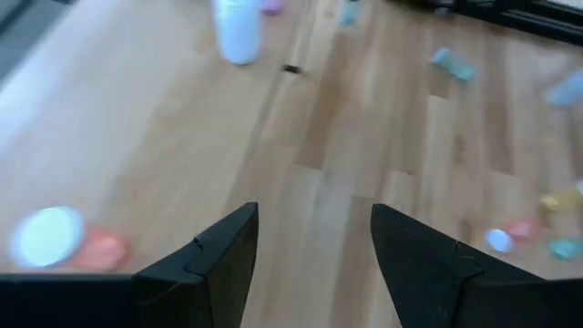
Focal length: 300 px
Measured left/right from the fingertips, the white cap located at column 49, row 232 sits 11.9 centimetres to the left.
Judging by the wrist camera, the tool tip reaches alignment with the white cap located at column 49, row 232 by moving down.
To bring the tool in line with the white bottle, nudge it left.
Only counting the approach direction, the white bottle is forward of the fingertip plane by 15.0 centimetres.
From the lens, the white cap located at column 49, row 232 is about 13.0 centimetres away.
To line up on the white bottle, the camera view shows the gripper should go up.
